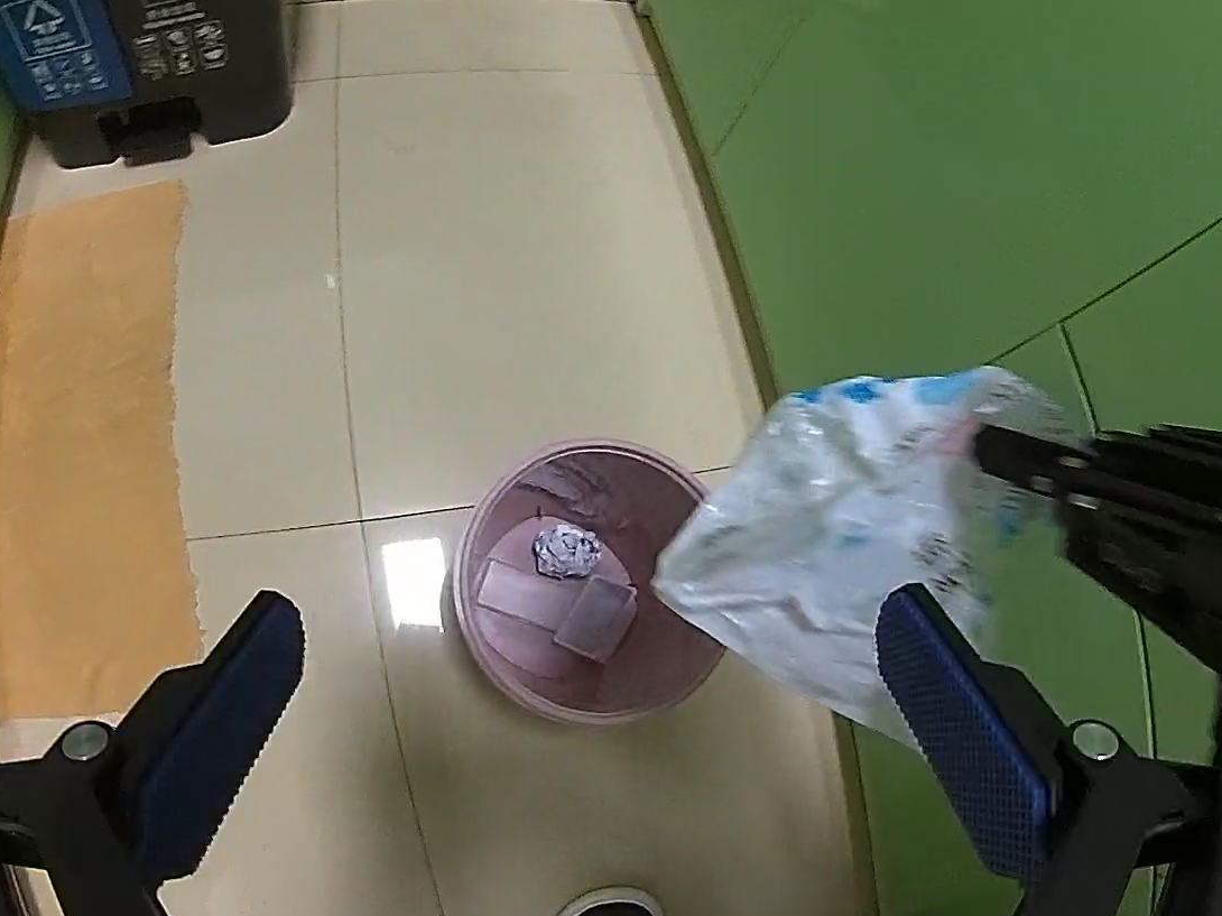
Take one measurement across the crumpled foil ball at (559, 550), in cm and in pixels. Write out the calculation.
True size ~ 6.4 cm
Edges: (532, 539), (596, 566)
Apparent size = sqrt((596 - 532)**2 + (566 - 539)**2) = 69 px
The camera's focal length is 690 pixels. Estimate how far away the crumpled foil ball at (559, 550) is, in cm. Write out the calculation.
Depth = focal length * true size / apparent size = 690 * 6.4 / 69 = 64.0 cm
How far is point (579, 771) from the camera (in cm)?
60.7
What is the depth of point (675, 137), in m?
0.900
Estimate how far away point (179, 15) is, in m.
0.539
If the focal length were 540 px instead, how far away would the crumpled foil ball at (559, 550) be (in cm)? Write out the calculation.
Depth = focal length * true size / apparent size = 540 * 6.4 / 69 = 50.1 cm
